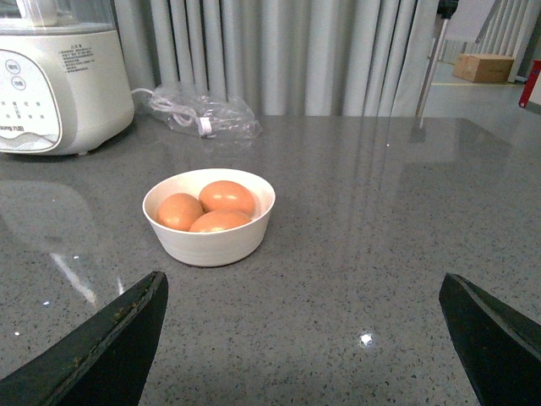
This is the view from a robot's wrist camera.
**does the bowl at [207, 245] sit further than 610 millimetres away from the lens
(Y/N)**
N

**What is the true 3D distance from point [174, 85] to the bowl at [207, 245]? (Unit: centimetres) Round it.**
51 centimetres

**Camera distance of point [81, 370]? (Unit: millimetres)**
64 millimetres

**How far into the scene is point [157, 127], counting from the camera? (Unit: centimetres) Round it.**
64 centimetres

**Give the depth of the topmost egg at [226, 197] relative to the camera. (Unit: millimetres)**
329 millimetres

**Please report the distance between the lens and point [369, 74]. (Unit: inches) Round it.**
27 inches

